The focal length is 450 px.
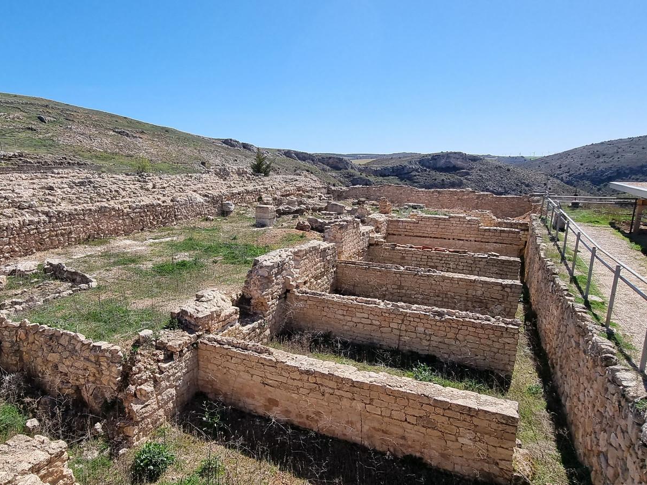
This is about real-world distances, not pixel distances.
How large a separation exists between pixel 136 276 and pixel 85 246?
15.5ft

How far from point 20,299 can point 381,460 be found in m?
7.23

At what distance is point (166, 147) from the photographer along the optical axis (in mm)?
53902

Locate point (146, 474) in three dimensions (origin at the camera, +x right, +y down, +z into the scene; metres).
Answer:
(-2.14, 2.80, 5.12)

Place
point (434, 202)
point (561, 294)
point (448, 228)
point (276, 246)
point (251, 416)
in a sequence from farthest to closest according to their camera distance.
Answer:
point (434, 202)
point (448, 228)
point (276, 246)
point (561, 294)
point (251, 416)

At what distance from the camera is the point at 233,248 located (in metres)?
13.2

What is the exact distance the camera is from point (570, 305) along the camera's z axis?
715 centimetres

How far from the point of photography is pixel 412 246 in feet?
50.7

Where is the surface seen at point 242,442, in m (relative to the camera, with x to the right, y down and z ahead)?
(-1.13, 2.73, 5.98)

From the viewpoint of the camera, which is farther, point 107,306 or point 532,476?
point 107,306

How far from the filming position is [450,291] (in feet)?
35.0

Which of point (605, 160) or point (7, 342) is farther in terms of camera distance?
point (605, 160)

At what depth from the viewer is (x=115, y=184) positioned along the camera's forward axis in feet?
58.3

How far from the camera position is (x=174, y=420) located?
20.7 feet

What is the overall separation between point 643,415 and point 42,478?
18.7ft

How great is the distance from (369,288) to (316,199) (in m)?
16.8

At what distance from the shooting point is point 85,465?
16.8ft

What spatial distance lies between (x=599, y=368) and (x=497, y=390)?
224cm

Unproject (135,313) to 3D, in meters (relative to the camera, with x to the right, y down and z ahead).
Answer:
(-3.31, 1.25, 7.43)

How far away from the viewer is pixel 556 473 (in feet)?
18.6

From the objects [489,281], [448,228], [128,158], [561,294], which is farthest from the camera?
[128,158]

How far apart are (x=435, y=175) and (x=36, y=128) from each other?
44.8m

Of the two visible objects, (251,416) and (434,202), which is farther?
(434,202)
